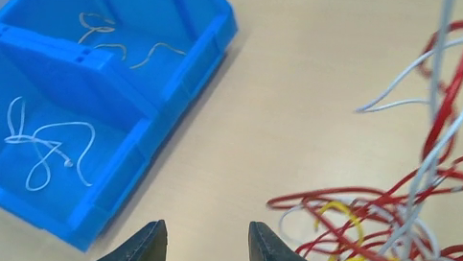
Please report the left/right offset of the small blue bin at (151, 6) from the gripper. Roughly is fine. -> Around 3 inches to the left.
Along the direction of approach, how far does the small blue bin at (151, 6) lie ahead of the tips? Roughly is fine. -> The small blue bin at (151, 6) is 15 inches ahead.
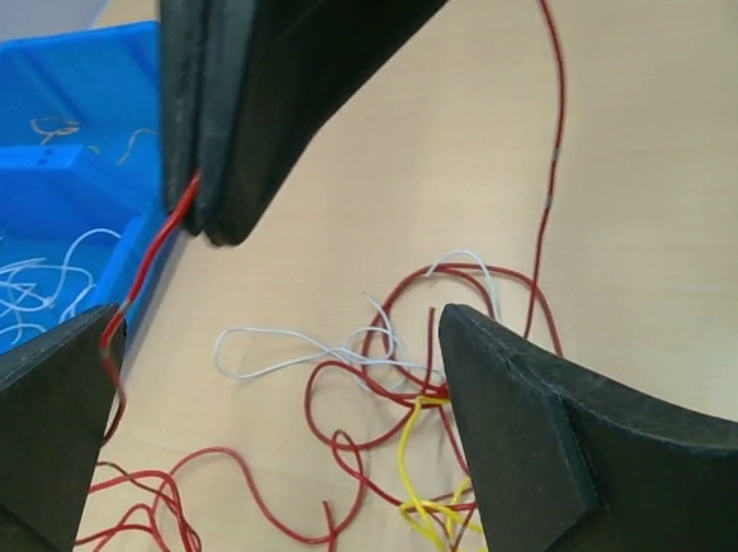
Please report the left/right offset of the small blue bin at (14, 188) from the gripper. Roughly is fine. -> Around 9 inches to the left.
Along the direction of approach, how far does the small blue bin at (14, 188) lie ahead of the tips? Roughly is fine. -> The small blue bin at (14, 188) is 10 inches ahead.
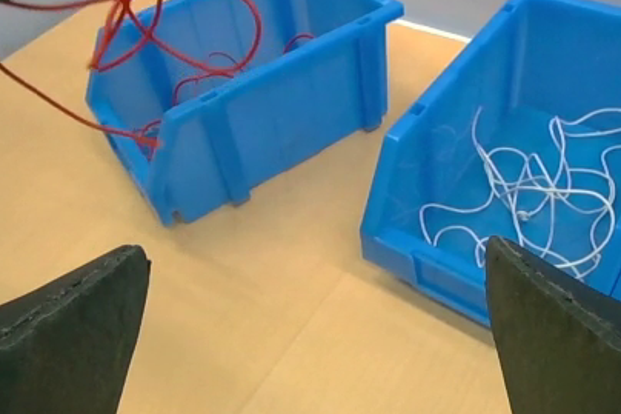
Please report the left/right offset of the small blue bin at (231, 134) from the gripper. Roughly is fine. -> Around 3 inches to the left.
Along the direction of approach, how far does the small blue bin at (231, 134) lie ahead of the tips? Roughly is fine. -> The small blue bin at (231, 134) is 9 inches ahead.
